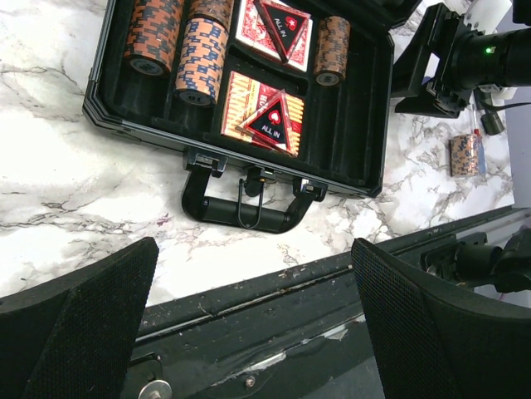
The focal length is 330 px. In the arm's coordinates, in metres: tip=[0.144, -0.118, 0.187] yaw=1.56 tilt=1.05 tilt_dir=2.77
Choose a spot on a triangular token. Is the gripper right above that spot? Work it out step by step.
Triangular token: pixel (284, 22)
Going straight down, the gripper lands at: (159, 235)
Error right in the image ≈ 0.117 m
Error up in the image ≈ 0.225 m
Image right, in the arm's axes = (cos(yaw), sin(yaw)) = (cos(1.56), sin(1.56)) = (0.011, 1.000)
Image up, in the arm's axes = (-sin(yaw), cos(yaw)) = (-1.000, 0.011)
Move = error right × image right + error up × image up = 0.117 × (0.011, 1.000) + 0.225 × (-1.000, 0.011) = (-0.224, 0.119) m
New position = tip + move = (0.144, -0.118) + (-0.224, 0.119) = (-0.080, 0.001) m
Distance to move = √((-0.224)² + 0.119²) = 0.254 m
Lined up (within 0.02 m)? 0.254 ≥ 0.02, so no
